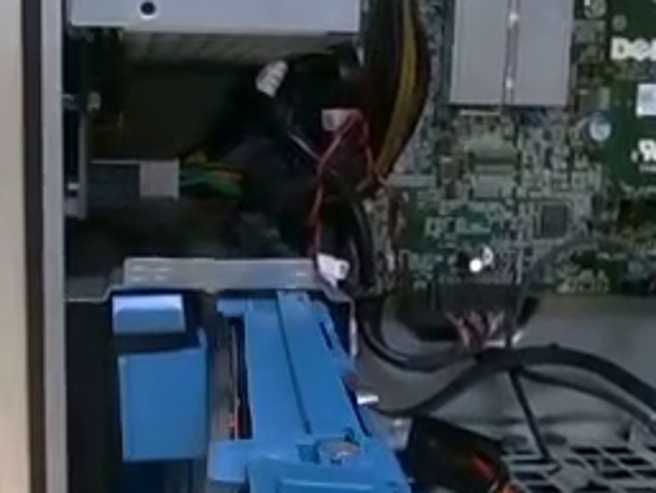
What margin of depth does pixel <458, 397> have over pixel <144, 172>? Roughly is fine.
Around 13 centimeters deeper.
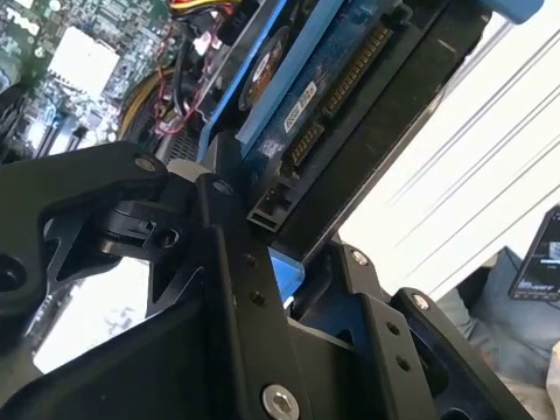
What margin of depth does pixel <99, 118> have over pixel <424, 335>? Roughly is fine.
Around 28 centimeters deeper.
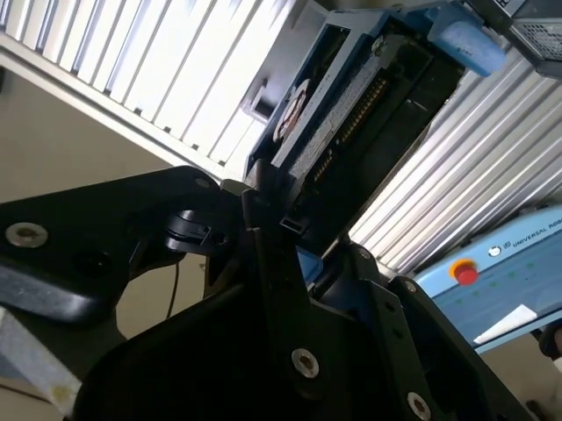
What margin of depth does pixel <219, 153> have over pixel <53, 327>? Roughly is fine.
Around 39 centimeters deeper.
